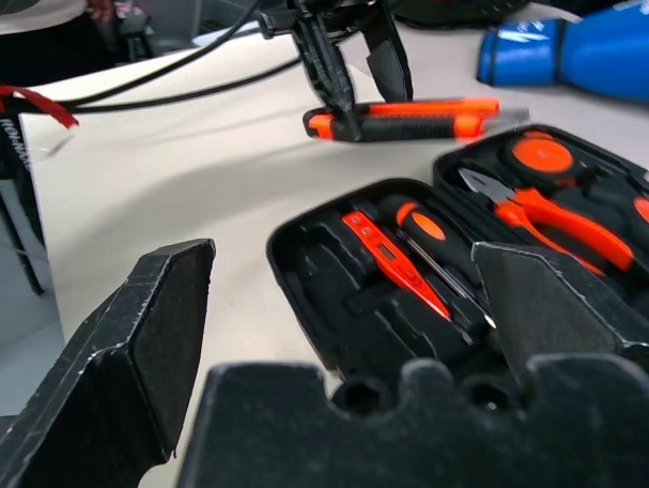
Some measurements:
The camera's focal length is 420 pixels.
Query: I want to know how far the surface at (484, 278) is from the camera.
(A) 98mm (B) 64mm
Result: (A)
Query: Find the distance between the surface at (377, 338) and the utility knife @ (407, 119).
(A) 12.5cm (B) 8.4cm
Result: (A)
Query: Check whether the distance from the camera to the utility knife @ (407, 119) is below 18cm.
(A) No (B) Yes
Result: (A)
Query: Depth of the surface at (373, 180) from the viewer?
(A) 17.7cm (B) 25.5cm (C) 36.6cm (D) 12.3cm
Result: (C)
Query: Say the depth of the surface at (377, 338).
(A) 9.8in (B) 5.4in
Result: (A)
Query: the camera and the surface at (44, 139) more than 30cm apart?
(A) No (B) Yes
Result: (B)
